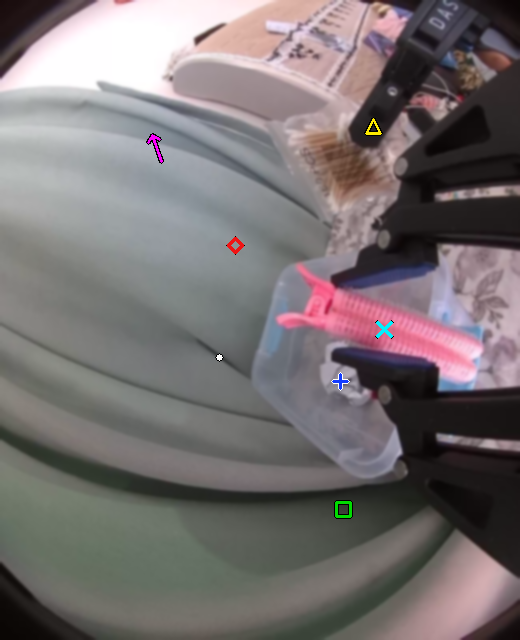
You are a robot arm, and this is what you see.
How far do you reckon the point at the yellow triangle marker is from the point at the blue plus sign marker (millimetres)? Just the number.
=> 315
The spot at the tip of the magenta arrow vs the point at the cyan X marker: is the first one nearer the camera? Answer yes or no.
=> No
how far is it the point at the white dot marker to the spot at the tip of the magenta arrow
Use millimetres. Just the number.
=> 508
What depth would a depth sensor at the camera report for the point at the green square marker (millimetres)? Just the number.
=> 329
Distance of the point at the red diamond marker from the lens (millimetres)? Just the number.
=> 473
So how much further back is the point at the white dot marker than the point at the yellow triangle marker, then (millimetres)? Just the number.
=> 375
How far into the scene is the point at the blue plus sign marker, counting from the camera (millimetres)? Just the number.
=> 340
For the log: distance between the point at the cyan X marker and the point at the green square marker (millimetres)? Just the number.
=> 407
